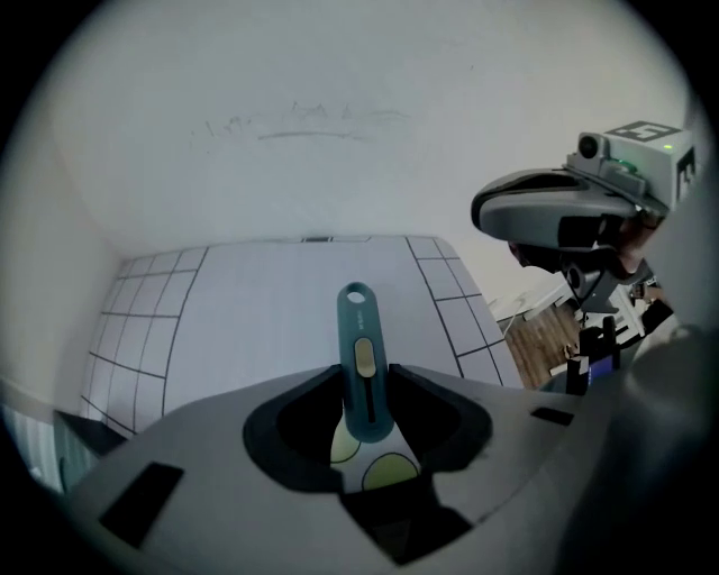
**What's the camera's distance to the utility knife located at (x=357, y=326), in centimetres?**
~9.9 centimetres.

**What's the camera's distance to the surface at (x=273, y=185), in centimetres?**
~15.9 centimetres.

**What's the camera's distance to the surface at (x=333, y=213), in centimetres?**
~20.3 centimetres.

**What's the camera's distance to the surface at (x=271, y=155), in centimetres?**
~13.3 centimetres.

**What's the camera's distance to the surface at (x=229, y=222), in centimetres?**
~17.7 centimetres.

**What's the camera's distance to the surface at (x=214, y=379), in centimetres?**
~11.0 centimetres.

